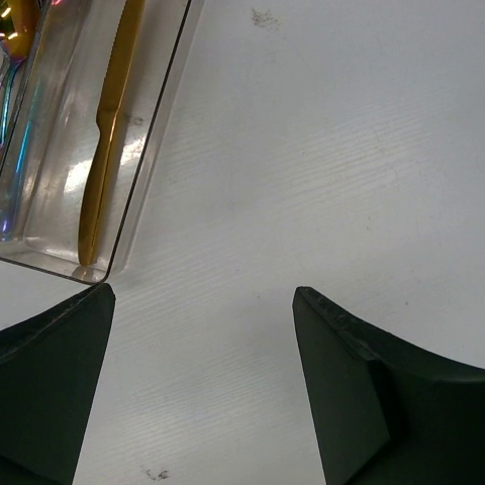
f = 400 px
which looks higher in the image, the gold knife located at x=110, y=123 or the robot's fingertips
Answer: The gold knife located at x=110, y=123.
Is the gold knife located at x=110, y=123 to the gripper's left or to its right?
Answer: left
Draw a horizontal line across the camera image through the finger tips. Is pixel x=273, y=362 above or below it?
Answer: Below.
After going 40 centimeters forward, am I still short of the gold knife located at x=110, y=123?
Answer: No.
